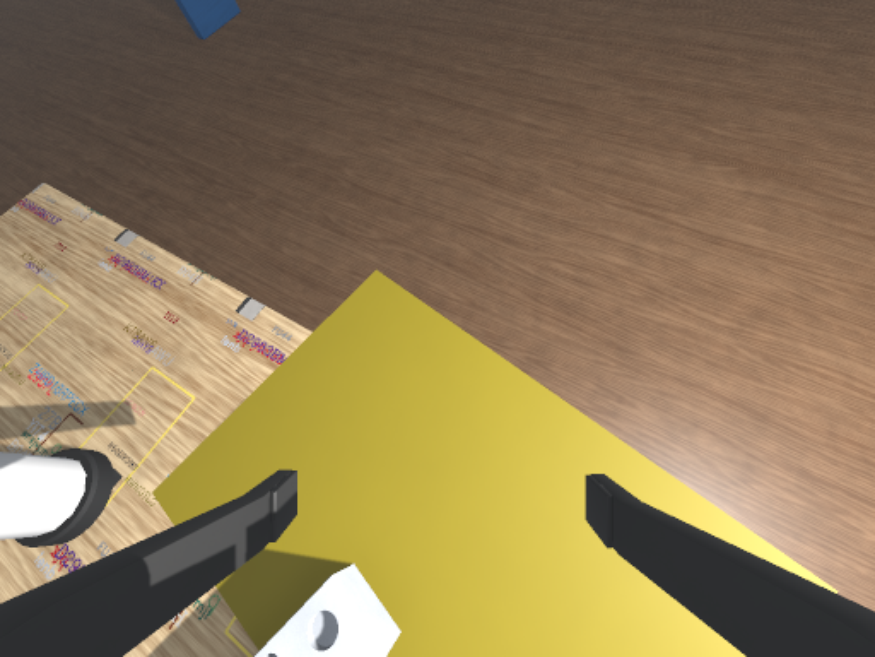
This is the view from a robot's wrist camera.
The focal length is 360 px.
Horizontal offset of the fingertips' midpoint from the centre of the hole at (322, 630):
13 cm
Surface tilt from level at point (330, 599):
0°
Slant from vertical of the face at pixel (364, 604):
0°
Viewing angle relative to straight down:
26°
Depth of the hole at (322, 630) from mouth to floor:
1 cm
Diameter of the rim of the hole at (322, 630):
2 cm
